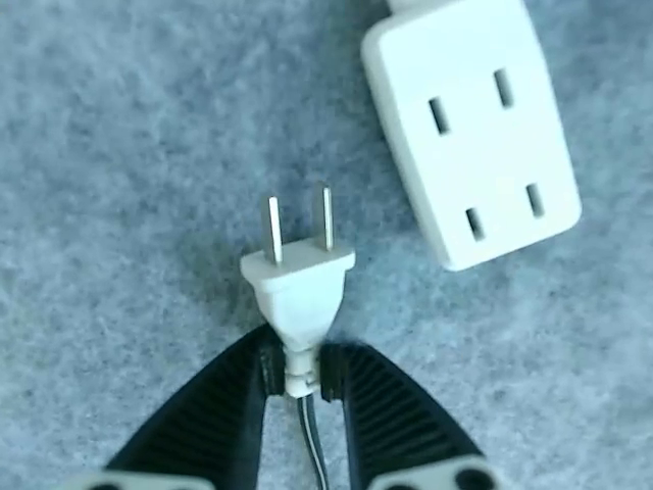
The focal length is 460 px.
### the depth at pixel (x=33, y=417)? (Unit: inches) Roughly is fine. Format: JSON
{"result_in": 5}

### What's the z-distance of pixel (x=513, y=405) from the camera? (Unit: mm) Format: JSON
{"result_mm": 137}

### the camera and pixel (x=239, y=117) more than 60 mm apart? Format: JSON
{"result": true}

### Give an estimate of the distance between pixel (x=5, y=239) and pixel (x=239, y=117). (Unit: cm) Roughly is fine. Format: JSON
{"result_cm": 6}

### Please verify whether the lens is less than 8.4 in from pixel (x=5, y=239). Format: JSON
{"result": true}

